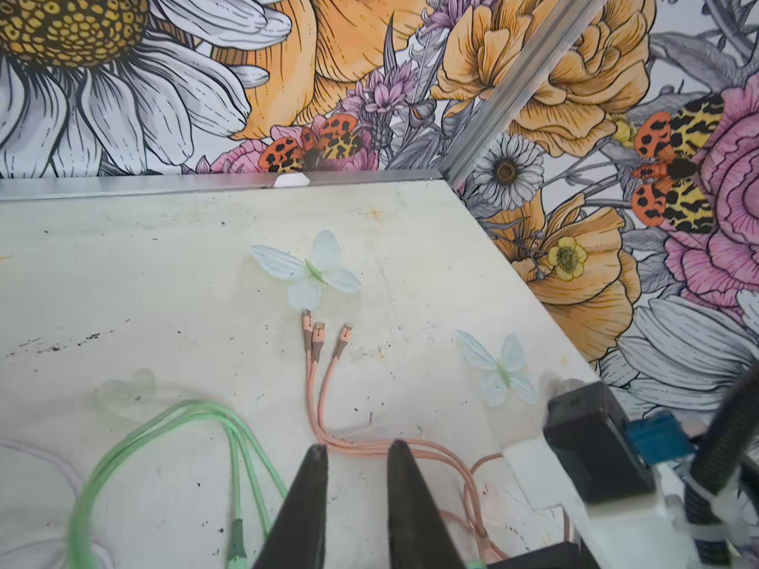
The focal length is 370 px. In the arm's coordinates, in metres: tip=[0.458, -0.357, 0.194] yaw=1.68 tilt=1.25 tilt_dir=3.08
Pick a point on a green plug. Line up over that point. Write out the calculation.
Green plug: pixel (235, 558)
Where the gripper would land: (223, 552)
Gap right in the image ≈ 0.008 m
Gap up in the image ≈ -0.002 m
Image right, in the arm's axes = (cos(yaw), sin(yaw)) = (cos(1.68), sin(1.68)) = (-0.109, 0.994)
Image up, in the arm's axes = (-sin(yaw), cos(yaw)) = (-0.994, -0.109)
Move = gap right × image right + gap up × image up = 0.008 × (-0.109, 0.994) + (-0.002) × (-0.994, -0.109) = (0.001, 0.008) m
Goal = tip + move = (0.458, -0.357) + (0.001, 0.008) = (0.459, -0.349) m
Length of the move = √(0.001² + 0.008²) = 0.008 m
Lined up to begin with (within 0.02 m)? 0.008 < 0.02, so yes
